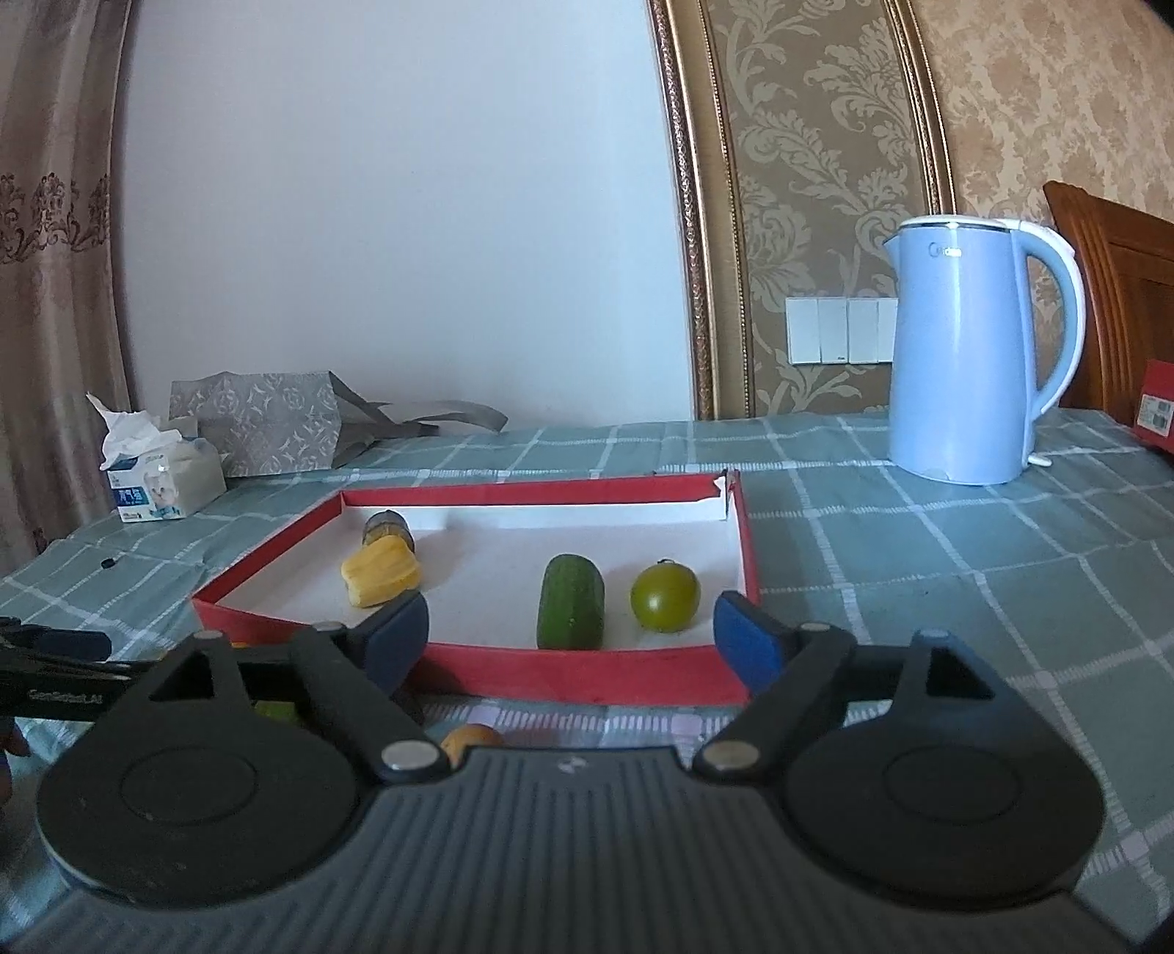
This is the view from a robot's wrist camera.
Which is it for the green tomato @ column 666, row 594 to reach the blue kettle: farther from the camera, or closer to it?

farther

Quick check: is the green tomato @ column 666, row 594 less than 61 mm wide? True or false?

true

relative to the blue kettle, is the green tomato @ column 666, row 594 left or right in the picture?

left

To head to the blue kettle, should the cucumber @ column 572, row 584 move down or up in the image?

up

